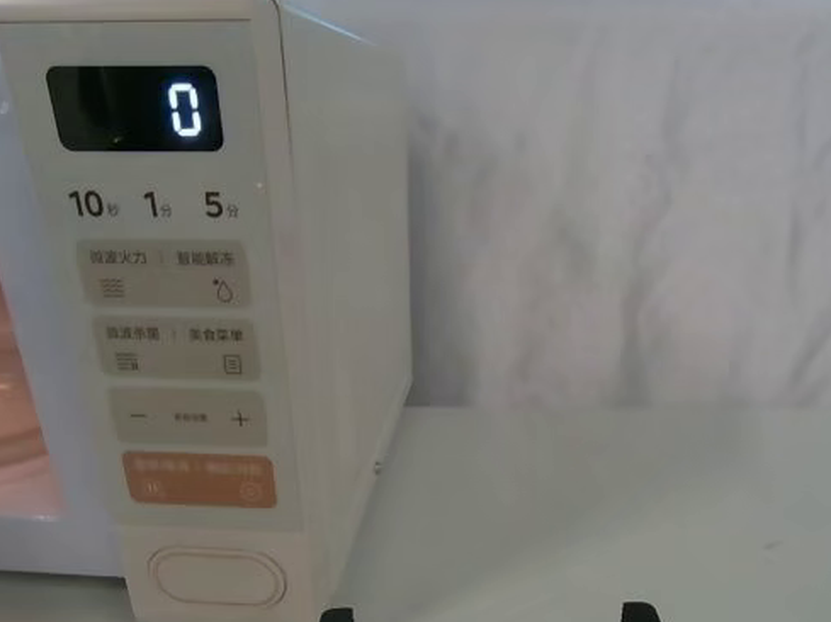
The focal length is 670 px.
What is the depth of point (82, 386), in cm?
24.1
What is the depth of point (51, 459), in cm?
25.7
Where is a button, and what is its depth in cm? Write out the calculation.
Location: (203, 576)
Endpoints: (149, 573), (285, 580)
Span in pixels = √((285 − 149)² + (580 − 573)²) = 136 px
True span ≈ 5.7 cm
Distance from the camera = focal length × true span / span in pixels = 670 × 5.7 / 136 = 28.1 cm
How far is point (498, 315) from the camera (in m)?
0.586
